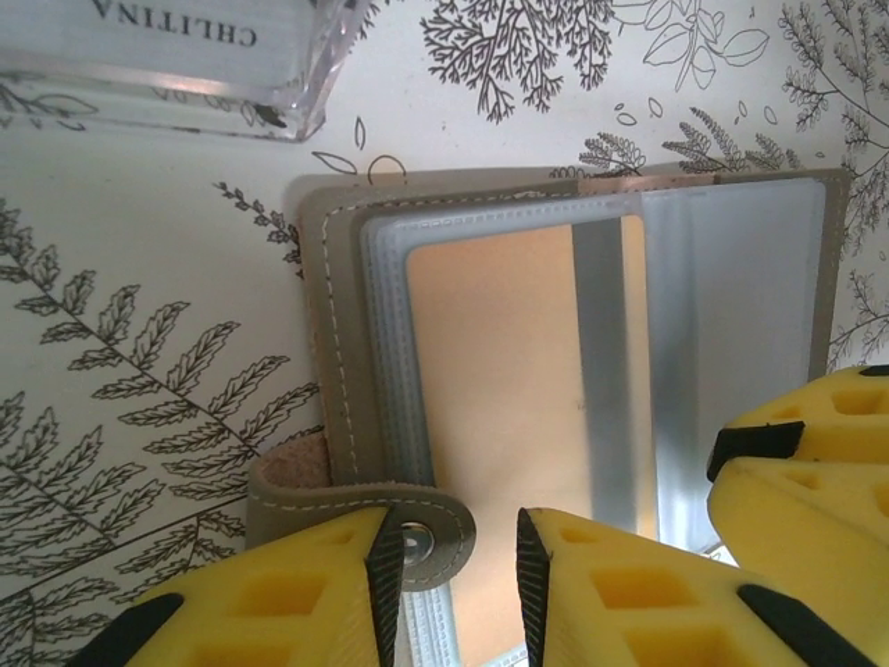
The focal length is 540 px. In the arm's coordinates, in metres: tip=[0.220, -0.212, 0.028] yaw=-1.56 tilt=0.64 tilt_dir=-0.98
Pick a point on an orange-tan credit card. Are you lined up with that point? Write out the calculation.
Orange-tan credit card: pixel (486, 391)
Going straight down, the gripper lands at: (457, 531)
Gap right in the picture ≈ 0.009 m
Gap up in the picture ≈ 0.023 m
Picture right, in the arm's axes = (cos(yaw), sin(yaw)) = (cos(-1.56), sin(-1.56)) = (0.011, -1.000)
Picture up, in the arm's axes = (-sin(yaw), cos(yaw)) = (1.000, 0.011)
Move = gap right × picture right + gap up × picture up = 0.009 × (0.011, -1.000) + 0.023 × (1.000, 0.011) = (0.023, -0.009) m
Target = tip + move = (0.220, -0.212) + (0.023, -0.009) = (0.243, -0.221) m
Distance to move = √(0.023² + (-0.009)²) = 0.025 m
Lined up (within 0.02 m)? 0.025 ≥ 0.02, so no
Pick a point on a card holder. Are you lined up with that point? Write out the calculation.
Card holder: pixel (723, 307)
Going straight down, the gripper lands at: (457, 531)
Gap right in the picture ≈ 0.081 m
Gap up in the picture ≈ 0.035 m
Picture right, in the arm's axes = (cos(yaw), sin(yaw)) = (cos(-1.56), sin(-1.56)) = (0.011, -1.000)
Picture up, in the arm's axes = (-sin(yaw), cos(yaw)) = (1.000, 0.011)
Move = gap right × picture right + gap up × picture up = 0.081 × (0.011, -1.000) + 0.035 × (1.000, 0.011) = (0.036, -0.081) m
Target = tip + move = (0.220, -0.212) + (0.036, -0.081) = (0.256, -0.293) m
Distance to move = √(0.036² + (-0.081)²) = 0.089 m
Lined up (within 0.02 m)? 0.089 ≥ 0.02, so no
